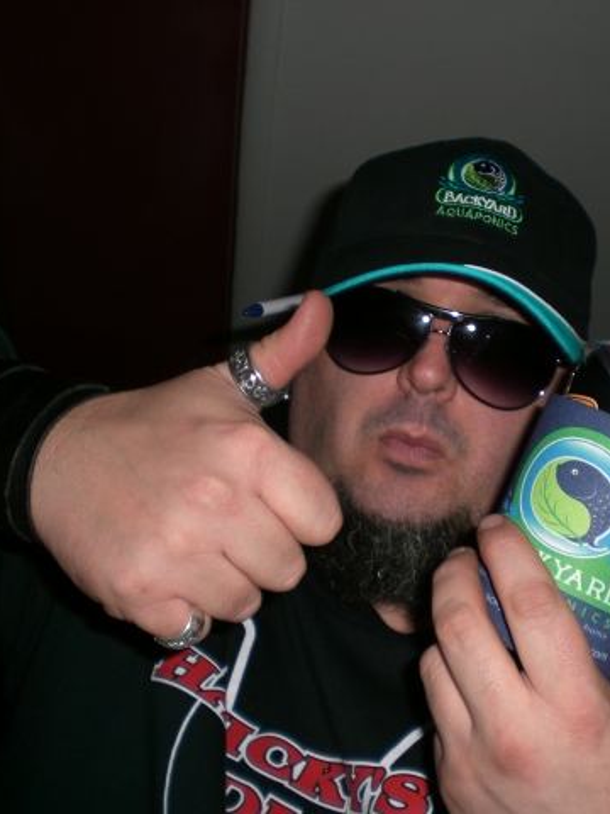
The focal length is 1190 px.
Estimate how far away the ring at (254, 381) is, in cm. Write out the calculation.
Edges: (232, 353), (278, 403)
Actual size ≈ 2.7 cm
Size in pixels = √((278 - 232)² + (403 - 353)²) = 68 px
Distance from the camera = focal length · actual size / size in pixels = 1190 · 2.7 / 68 = 47.2 cm
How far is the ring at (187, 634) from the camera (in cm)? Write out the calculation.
Edges: (158, 644), (204, 615)
Actual size ≈ 2.2 cm
Size in pixels = √((204 - 158)² + (644 - 615)²) = 54 px
Distance from the camera = focal length · actual size / size in pixels = 1190 · 2.2 / 54 = 48.5 cm
